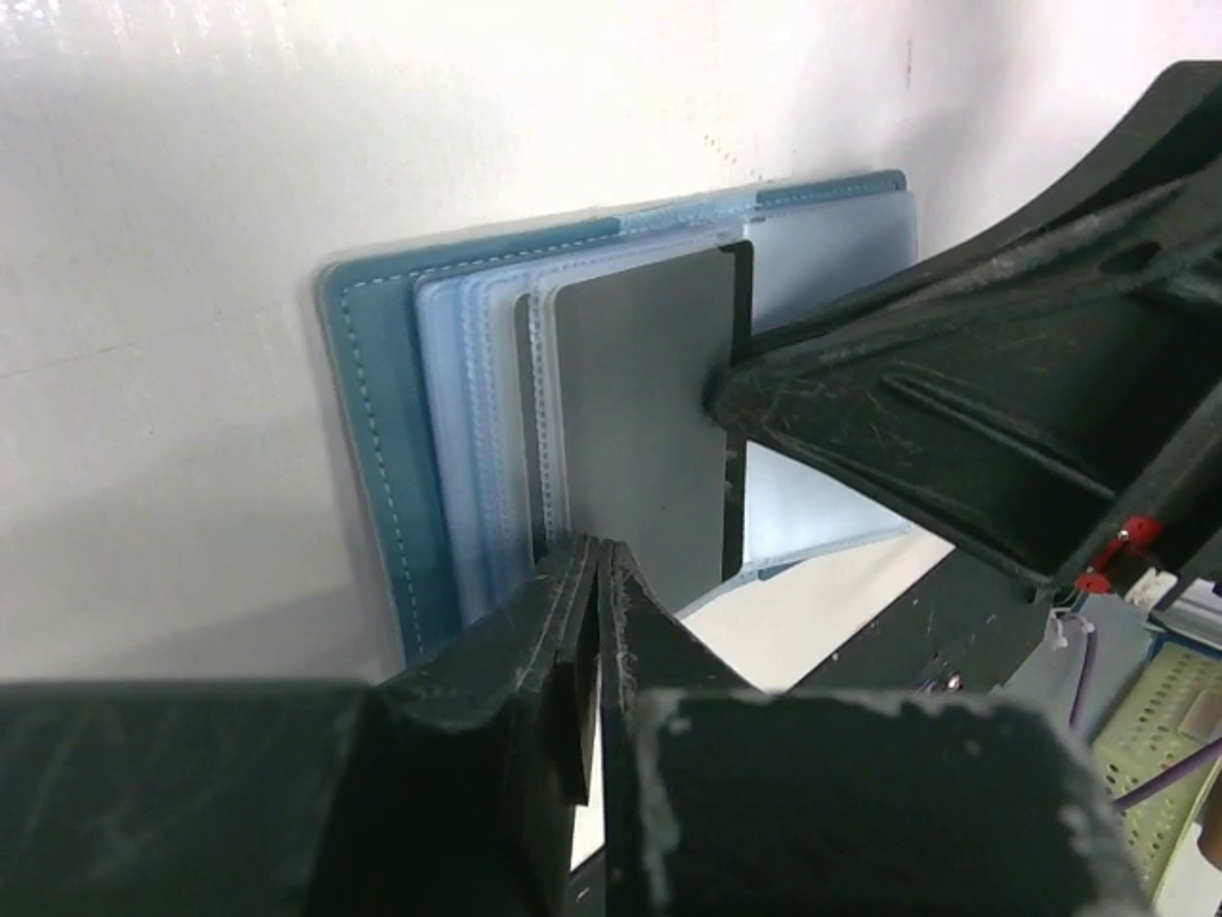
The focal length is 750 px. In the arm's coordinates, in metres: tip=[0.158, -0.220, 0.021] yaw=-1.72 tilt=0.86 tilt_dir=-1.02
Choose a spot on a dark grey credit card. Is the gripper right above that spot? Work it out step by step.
Dark grey credit card: pixel (640, 411)
Where the gripper would land: (552, 521)
Error right in the image: about 0.017 m
Error up in the image: about 0.024 m
Image right, in the arm's axes = (cos(yaw), sin(yaw)) = (cos(-1.72), sin(-1.72)) = (-0.149, -0.989)
Image up, in the arm's axes = (-sin(yaw), cos(yaw)) = (0.989, -0.149)
Move = error right * image right + error up * image up = 0.017 * (-0.149, -0.989) + 0.024 * (0.989, -0.149) = (0.021, -0.020) m
Target = tip + move = (0.158, -0.220) + (0.021, -0.020) = (0.179, -0.240) m
Distance to move = sqrt(0.021^2 + (-0.020)^2) = 0.029 m
Lined up (within 0.02 m)? 0.029 >= 0.02, so no
